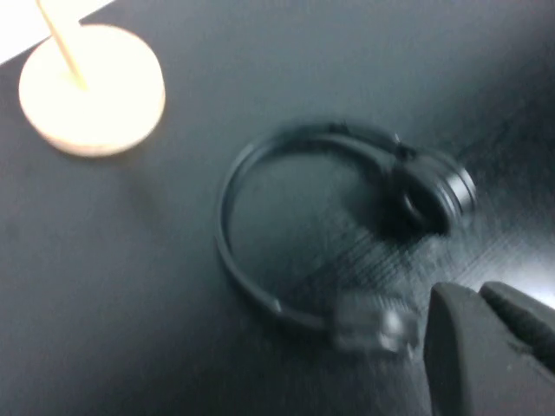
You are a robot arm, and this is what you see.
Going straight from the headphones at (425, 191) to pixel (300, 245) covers 3.8 inches.
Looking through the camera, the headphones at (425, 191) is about 13.6 inches away.
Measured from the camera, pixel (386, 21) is 18.1 inches away.
